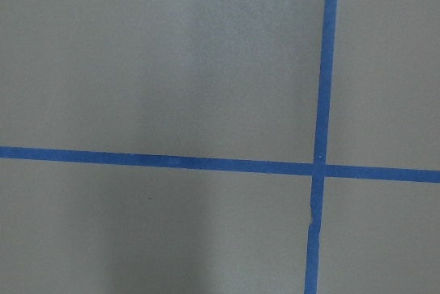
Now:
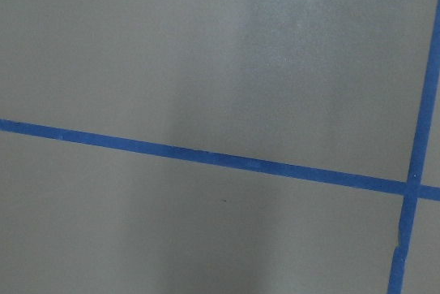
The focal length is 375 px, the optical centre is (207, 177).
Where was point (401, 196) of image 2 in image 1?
[310, 177]
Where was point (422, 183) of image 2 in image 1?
[327, 162]
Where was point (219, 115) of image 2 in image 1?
[136, 118]
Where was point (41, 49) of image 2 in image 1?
out of view
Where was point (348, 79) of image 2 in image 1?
[251, 73]
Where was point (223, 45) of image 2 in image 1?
[132, 50]
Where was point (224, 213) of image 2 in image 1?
[151, 210]
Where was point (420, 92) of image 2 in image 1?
[318, 79]
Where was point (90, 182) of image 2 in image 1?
[18, 195]
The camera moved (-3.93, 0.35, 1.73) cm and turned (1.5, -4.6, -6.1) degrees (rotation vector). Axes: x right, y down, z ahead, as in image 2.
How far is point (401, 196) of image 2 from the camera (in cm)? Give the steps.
Match in image 1: (310, 177)
Lens distortion: small
Corrected for the turn = (310, 177) rotated by (-1.5, 4.6, 6.1) degrees = (342, 200)
Shift in x = 342 - 401 = -59 px
Pixels from centre = 342 - 207 = 135 px
Depth = (focal length * move right - pixels from centre * move ahead) / shift = (375 * (-3.93) - 135 * 1.73) / (-59) = (-1473.75 - 233.55) / (-59) = -1707.3 / (-59) = 28.9 cm
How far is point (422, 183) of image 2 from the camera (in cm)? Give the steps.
Match in image 1: (327, 162)
Lens distortion: small
Corrected for the turn = (327, 162) rotated by (-1.5, 4.6, 6.1) degrees = (361, 186)
Shift in x = 361 - 422 = -61 px
Pixels from centre = 361 - 207 = 154 px
Depth = (focal length * move right - pixels from centre * move ahead) / shift = (375 * (-3.93) - 154 * 1.73) / (-61) = (-1473.75 - 266.42) / (-61) = -1740.17 / (-61) = 28.5 cm
